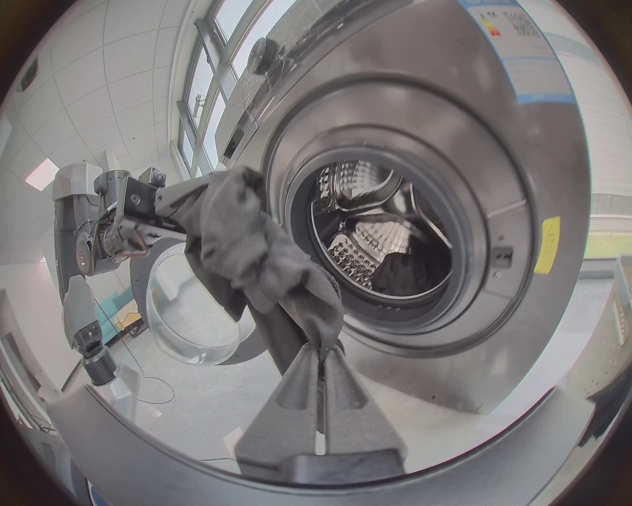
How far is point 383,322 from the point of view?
30.2cm

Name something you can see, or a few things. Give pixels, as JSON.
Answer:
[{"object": "cloth", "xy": [250, 243]}]

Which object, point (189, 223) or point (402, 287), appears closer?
point (189, 223)

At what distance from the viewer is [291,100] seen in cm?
17.7

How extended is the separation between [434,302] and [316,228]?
29.4 cm

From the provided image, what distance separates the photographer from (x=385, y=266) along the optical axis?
1.359ft

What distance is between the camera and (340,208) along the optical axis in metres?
0.606

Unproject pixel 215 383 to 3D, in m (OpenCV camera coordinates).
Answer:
(-0.500, 0.652, 0.641)

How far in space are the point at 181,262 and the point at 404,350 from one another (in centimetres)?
51.8

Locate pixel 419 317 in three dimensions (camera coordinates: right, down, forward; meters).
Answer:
(0.162, 0.103, 0.235)

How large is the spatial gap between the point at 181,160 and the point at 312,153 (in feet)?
13.826

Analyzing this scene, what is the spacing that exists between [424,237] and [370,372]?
1.406 ft

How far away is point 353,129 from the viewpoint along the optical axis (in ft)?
0.541

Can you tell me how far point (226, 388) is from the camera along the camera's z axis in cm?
60.2

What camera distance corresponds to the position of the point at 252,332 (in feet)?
1.344

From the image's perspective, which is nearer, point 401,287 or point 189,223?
point 189,223

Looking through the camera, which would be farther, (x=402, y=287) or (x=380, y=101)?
(x=402, y=287)

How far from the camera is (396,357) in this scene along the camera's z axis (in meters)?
0.310
